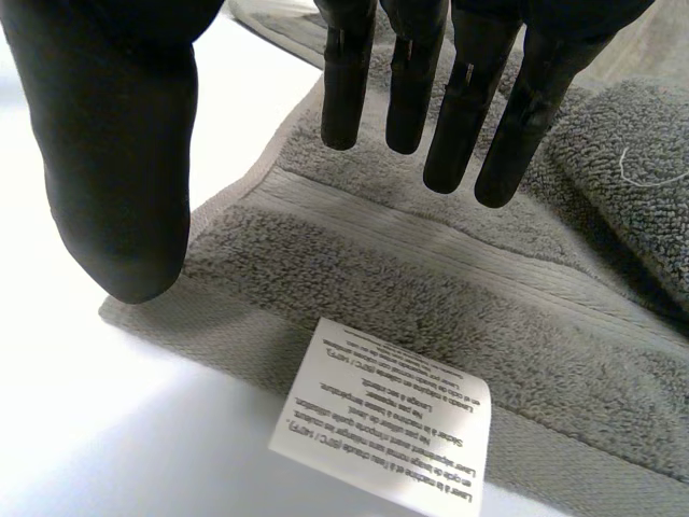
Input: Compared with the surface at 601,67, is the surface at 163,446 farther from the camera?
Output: No.
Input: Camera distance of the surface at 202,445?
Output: 12.1 centimeters.
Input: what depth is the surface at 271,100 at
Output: 25.9 centimeters.
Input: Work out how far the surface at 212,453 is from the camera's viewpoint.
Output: 12.0 centimeters.
